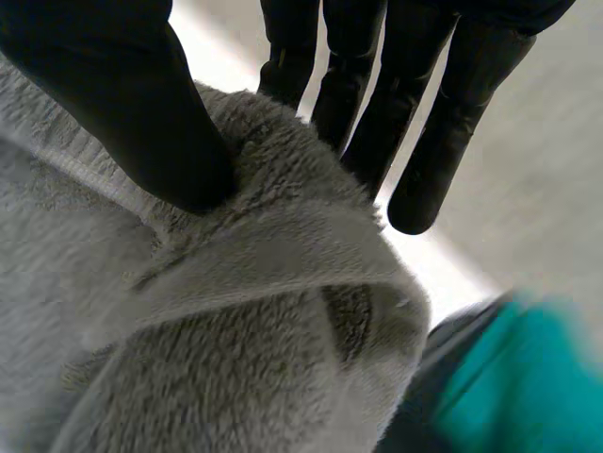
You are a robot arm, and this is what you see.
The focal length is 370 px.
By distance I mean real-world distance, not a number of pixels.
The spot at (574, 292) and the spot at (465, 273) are 145 millimeters apart.
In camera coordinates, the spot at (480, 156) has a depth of 548 millimeters.
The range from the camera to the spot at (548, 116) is 492 millimeters.
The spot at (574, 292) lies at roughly 527 millimeters from the camera.
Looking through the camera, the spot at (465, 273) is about 574 millimeters away.
